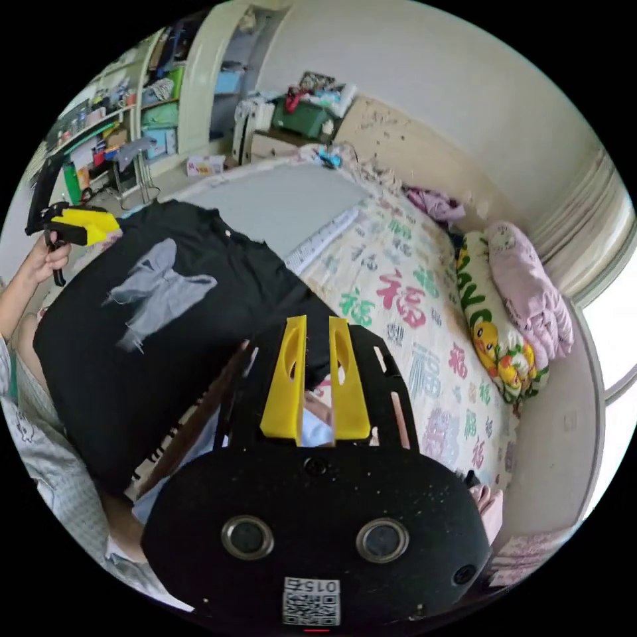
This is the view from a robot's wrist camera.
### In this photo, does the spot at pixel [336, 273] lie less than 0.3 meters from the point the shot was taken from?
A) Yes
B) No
B

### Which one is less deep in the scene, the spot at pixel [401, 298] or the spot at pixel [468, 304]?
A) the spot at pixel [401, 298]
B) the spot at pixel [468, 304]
A

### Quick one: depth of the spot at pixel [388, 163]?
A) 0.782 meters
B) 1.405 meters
B

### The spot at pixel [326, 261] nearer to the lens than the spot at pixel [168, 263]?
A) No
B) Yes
A

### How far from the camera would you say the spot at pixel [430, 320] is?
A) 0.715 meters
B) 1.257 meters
A

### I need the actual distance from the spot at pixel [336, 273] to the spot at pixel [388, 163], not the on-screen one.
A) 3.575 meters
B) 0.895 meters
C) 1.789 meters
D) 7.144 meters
C

